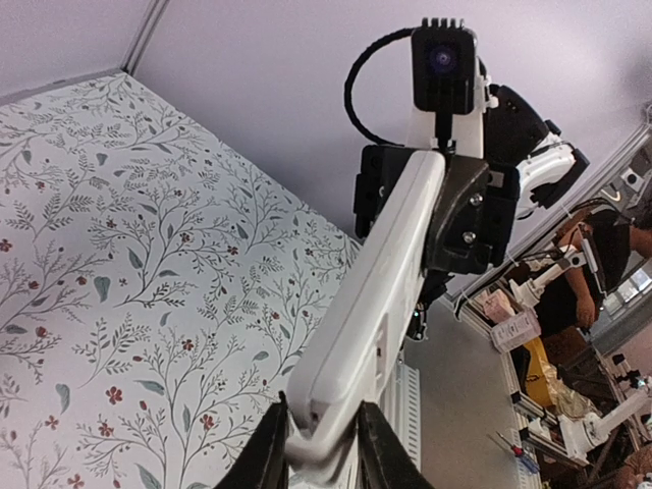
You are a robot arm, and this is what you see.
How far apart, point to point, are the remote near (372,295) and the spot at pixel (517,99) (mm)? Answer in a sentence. The estimated distance from the spot at pixel (517,99) to the remote near (372,295) is 228mm.
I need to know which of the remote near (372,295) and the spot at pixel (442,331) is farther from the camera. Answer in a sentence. As for the remote near (372,295) and the spot at pixel (442,331), the farther away is the spot at pixel (442,331).
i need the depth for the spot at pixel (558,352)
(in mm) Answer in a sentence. The distance from the camera to the spot at pixel (558,352) is 3325mm.
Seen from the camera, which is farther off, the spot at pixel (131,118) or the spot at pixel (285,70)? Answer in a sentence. Comparing how far the spot at pixel (131,118) and the spot at pixel (285,70) are from the camera, the farther is the spot at pixel (285,70).
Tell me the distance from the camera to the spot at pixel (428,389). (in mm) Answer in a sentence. By my estimate, the spot at pixel (428,389) is 559mm from the camera.
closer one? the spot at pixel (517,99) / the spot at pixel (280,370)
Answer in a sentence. In this photo, of the spot at pixel (517,99) and the spot at pixel (280,370), the one closer to the camera is the spot at pixel (517,99).
